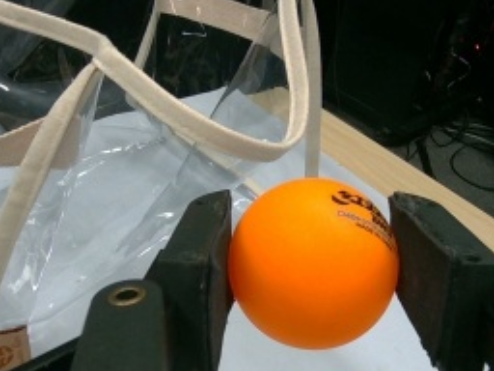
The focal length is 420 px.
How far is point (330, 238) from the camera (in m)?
0.084
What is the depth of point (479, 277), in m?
0.070
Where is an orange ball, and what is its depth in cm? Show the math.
Position in the image: (313, 246)
Opposite edges: (313, 178), (313, 348)
Apparent span = 348 - 178 = 170 px
True span ~ 3.7 cm
Depth = focal length * true span / apparent span = 420 * 3.7 / 170 = 9.1 cm
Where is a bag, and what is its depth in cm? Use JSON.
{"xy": [49, 143], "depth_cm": 17.3}
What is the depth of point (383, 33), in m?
1.454
